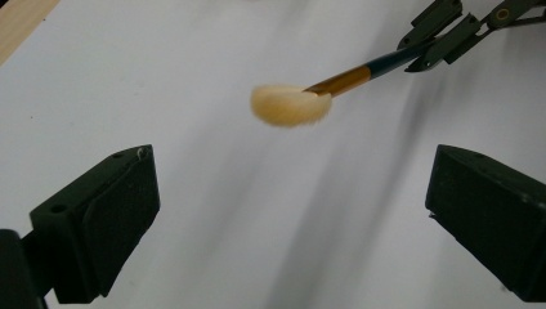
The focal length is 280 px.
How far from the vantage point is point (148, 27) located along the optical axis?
25.8cm

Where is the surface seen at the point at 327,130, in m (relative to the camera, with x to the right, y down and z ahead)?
(0.039, -0.017, 0.203)

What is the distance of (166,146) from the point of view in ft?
0.692

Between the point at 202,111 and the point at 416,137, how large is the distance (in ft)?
0.521

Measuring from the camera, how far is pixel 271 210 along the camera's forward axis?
0.610 feet

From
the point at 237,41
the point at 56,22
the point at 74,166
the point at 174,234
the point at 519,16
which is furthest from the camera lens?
the point at 56,22

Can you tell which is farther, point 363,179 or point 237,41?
point 237,41

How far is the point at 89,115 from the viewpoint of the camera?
22.8 centimetres

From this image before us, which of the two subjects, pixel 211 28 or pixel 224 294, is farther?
pixel 211 28

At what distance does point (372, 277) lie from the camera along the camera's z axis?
16.6 cm

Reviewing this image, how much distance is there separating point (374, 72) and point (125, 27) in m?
0.247

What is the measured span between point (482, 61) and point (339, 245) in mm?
178

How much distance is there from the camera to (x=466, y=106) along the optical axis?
0.199m

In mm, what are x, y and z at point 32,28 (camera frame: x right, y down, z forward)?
(-240, -126, 277)

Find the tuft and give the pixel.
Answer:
(290, 107)

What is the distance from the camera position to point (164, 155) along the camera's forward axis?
0.208 meters

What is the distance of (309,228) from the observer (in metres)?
0.179

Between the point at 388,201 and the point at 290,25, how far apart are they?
0.546 feet
